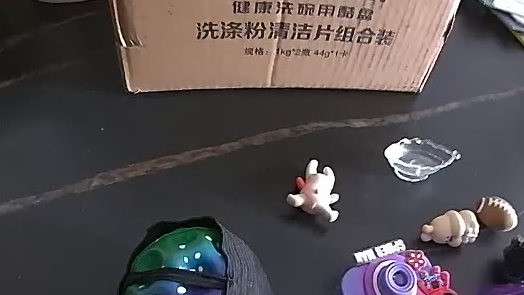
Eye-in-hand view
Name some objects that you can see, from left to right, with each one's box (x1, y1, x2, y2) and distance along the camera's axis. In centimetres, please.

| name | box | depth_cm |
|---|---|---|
| white toy figurine | [287, 159, 339, 222] | 21.7 |
| clear plastic dish | [384, 138, 461, 182] | 23.7 |
| beige toy figurine | [421, 210, 479, 247] | 20.2 |
| brown toy football | [475, 197, 518, 232] | 20.8 |

